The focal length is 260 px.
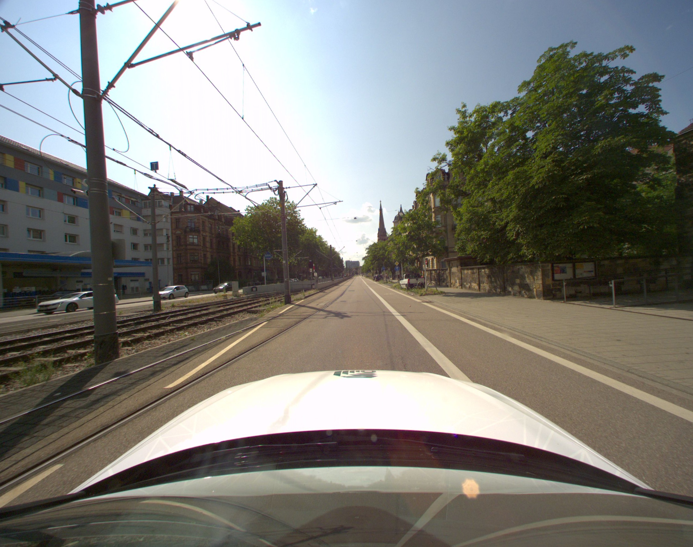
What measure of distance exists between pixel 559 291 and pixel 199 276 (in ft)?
185

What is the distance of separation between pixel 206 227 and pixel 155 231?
8.99 m

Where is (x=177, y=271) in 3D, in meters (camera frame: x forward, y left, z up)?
(51.13, 34.38, 0.10)

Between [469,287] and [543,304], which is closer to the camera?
[543,304]

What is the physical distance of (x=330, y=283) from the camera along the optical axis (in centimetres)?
4071

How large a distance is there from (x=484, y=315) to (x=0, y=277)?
4114 cm

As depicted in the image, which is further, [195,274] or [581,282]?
[195,274]

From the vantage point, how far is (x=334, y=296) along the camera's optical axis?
19.3 meters

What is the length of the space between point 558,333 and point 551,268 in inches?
278

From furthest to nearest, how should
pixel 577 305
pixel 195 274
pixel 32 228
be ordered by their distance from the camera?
pixel 195 274 → pixel 32 228 → pixel 577 305

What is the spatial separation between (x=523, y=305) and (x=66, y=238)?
55.2 m

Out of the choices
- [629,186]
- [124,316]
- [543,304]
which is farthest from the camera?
[124,316]

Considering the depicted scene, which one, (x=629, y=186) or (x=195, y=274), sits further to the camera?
(x=195, y=274)

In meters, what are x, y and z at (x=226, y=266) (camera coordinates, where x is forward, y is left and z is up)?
(51.93, 24.94, 1.10)

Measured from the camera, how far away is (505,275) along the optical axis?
1465cm

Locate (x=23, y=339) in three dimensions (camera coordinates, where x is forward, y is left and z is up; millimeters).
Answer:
(8506, 10755, -2193)

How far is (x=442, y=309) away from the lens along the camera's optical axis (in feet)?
35.7

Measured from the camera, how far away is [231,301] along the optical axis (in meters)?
21.8

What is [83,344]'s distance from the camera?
7449mm

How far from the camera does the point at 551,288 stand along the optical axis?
11611 millimetres

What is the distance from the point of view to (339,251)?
45.9 meters

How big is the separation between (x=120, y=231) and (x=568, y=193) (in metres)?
60.9

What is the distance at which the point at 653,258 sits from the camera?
37.7 feet
